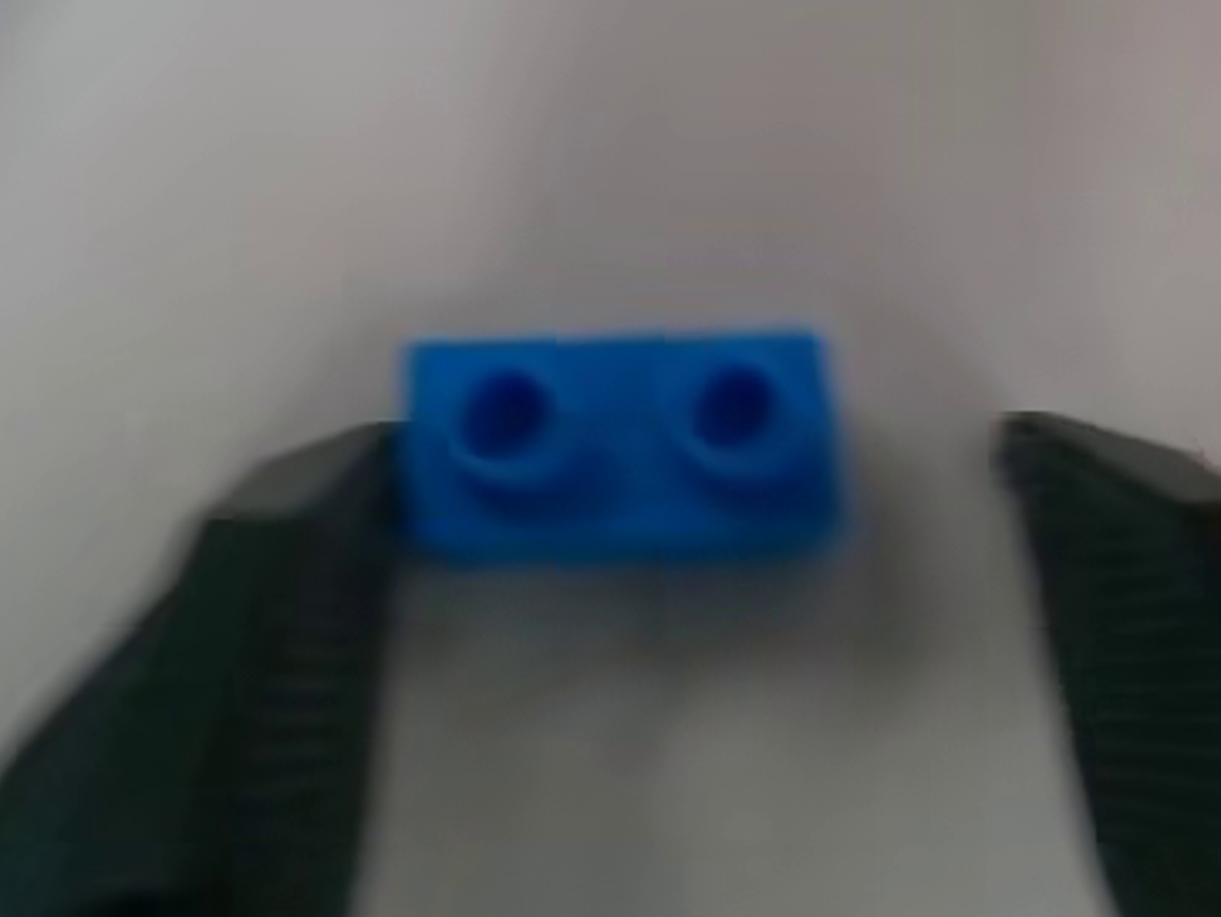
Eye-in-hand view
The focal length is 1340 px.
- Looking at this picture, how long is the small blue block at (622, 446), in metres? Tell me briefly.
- Physically, the small blue block at (622, 446) is about 0.032m in length.
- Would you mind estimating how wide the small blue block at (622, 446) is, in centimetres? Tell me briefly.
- In reality, the small blue block at (622, 446) is 1.7cm wide.
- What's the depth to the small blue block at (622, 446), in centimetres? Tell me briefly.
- Along the camera's viewing axis, the small blue block at (622, 446) is 9.9cm out.
